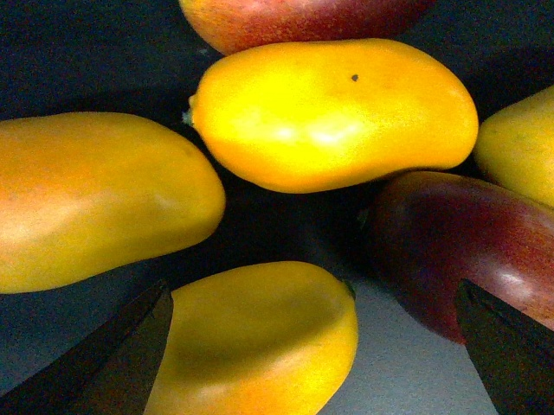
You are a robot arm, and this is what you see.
Move the end effector until it points at the all-yellow mango at pixel (260,337) — how far in each direction, sideways and vertical?
That's 1.3 centimeters left and 1.8 centimeters down.
